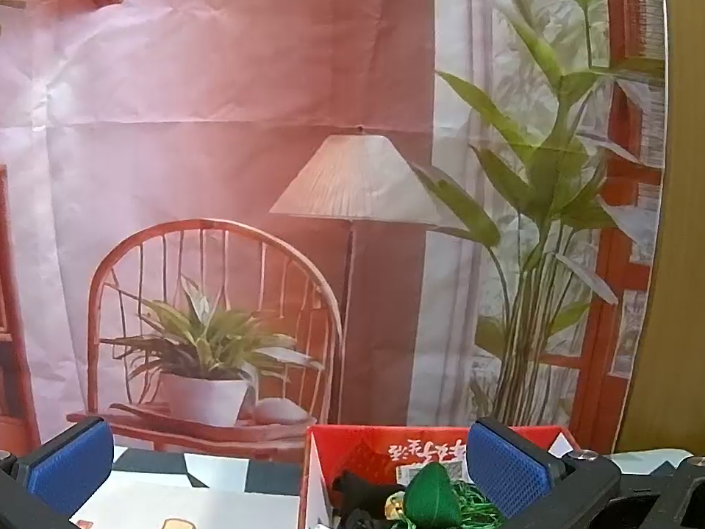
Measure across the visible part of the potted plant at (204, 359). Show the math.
Actual size: about 21.4 cm
Endpoints: (165, 402), (250, 312)
Apparent size = sqrt((250 - 165)^2 + (402 - 312)^2) = 124 px
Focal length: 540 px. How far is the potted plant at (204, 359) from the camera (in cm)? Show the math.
Distance = focal length * actual size / apparent size = 540 * 21.4 / 124 = 93.2 cm
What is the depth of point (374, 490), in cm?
56.0
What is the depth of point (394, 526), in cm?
47.1
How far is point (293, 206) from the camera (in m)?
0.836
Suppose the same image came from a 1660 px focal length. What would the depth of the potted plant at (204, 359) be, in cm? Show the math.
Distance = focal length * actual size / apparent size = 1660 * 21.4 / 124 = 286.5 cm
